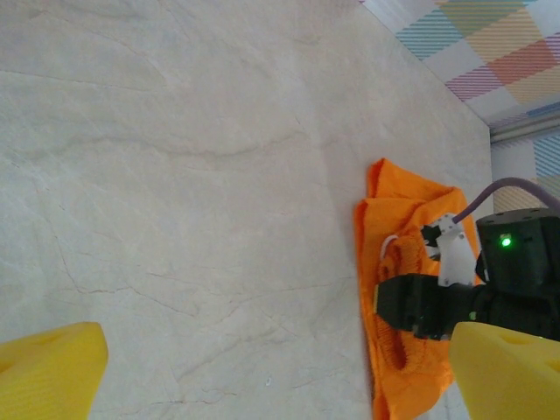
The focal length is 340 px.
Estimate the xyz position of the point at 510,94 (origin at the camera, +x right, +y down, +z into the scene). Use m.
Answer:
(0.484, -0.239, 0.698)

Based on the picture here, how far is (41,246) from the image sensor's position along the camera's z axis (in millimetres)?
232

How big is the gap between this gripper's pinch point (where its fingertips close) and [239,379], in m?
0.25

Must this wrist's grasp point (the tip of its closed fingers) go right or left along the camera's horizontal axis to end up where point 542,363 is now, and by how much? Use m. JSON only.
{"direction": "right", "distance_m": 0.052}

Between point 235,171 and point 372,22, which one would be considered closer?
point 235,171

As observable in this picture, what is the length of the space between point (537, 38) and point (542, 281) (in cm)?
50.5

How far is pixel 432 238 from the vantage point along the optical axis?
1.244 feet

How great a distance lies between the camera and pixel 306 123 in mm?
413

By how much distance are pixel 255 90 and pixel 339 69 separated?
0.534 feet

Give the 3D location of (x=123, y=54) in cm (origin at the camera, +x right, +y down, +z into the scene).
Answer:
(-12.7, -13.1, 28.5)

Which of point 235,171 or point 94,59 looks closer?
point 94,59

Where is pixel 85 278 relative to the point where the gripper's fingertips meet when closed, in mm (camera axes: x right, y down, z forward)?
(-137, 13, 153)

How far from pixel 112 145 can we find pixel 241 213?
12.9 centimetres

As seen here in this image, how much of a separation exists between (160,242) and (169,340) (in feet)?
0.26

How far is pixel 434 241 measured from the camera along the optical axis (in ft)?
1.24

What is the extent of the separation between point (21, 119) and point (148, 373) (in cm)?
20.5

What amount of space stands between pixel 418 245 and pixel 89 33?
42.0cm

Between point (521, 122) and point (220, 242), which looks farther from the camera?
point (521, 122)

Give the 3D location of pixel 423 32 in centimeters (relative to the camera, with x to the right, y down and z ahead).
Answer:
(24.9, -29.9, 57.0)

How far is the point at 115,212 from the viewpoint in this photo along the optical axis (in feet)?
0.87

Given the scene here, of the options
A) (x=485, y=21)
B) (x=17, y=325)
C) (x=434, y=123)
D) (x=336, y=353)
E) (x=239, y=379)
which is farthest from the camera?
(x=434, y=123)

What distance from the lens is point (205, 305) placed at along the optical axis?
0.30 metres

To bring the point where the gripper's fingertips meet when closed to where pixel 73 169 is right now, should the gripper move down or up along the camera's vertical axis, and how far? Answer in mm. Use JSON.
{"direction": "up", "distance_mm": 66}

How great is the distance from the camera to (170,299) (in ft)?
0.92

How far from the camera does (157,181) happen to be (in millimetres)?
289

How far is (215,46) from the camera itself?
345 mm

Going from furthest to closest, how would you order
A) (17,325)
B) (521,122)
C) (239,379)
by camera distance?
(521,122)
(239,379)
(17,325)
